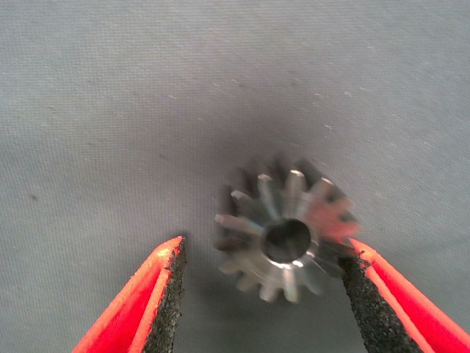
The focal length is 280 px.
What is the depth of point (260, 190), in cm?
8.1
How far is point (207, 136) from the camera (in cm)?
9.5
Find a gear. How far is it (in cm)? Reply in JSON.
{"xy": [301, 250], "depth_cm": 8.5}
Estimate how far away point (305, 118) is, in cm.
9.4
